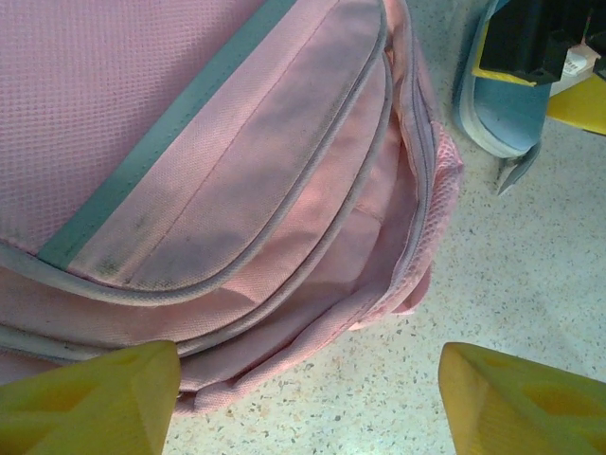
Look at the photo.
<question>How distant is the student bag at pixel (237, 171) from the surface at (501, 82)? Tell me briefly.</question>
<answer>Straight line: 10.5 inches.</answer>
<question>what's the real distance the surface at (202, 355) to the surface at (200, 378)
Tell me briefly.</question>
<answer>Just about 0.4 inches.</answer>
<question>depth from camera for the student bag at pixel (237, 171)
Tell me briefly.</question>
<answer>Around 5.7 inches.</answer>
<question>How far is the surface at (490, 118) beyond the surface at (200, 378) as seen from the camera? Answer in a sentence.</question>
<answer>Depth difference is 5.8 inches.</answer>
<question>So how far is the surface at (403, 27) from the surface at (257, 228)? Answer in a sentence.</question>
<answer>I'd say 6.6 inches.</answer>
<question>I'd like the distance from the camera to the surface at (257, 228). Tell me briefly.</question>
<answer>Somewhere near 5.8 inches.</answer>
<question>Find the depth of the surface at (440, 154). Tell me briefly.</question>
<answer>Estimated at 8.9 inches.</answer>
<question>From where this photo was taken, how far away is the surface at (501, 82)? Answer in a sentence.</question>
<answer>The surface at (501, 82) sits about 11.9 inches away.</answer>
